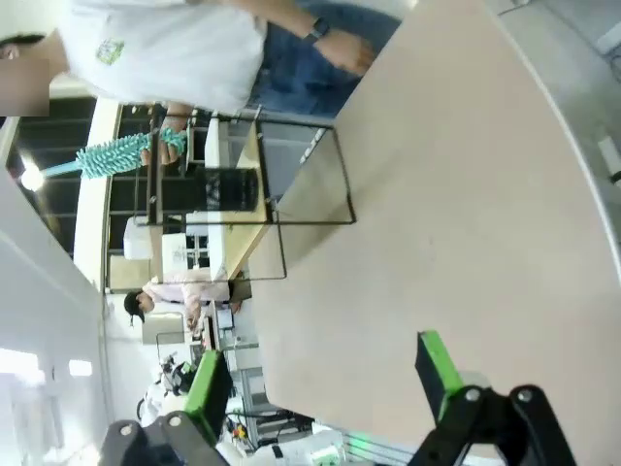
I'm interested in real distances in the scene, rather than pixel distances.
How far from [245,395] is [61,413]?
8.025 ft

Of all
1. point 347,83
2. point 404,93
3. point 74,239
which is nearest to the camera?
point 404,93

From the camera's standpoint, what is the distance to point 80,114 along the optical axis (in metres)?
5.53

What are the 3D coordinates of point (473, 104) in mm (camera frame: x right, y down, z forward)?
(184, -154, 347)

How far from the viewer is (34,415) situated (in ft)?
6.91

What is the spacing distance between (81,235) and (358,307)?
621.2cm

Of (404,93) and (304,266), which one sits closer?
(404,93)

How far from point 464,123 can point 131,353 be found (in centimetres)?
644.4

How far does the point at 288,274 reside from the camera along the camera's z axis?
3.059 ft

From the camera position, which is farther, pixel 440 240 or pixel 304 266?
pixel 304 266

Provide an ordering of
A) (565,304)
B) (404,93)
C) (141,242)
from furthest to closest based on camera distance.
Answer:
(141,242)
(404,93)
(565,304)

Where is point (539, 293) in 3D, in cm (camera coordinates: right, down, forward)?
(21.9, 5.1, 28.2)

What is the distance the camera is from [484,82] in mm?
326

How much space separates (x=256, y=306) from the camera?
4.118 ft

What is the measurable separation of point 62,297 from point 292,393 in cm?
392.2

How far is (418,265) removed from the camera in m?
0.45

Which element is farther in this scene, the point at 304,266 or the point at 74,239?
the point at 74,239

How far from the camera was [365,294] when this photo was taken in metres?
0.58

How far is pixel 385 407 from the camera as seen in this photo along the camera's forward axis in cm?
52.1

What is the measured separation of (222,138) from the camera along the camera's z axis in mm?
2306

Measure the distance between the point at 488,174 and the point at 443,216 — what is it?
3.34 inches

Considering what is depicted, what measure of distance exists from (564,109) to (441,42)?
189 millimetres

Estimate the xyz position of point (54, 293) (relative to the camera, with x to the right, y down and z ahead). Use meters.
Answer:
(-2.925, 0.613, 3.195)
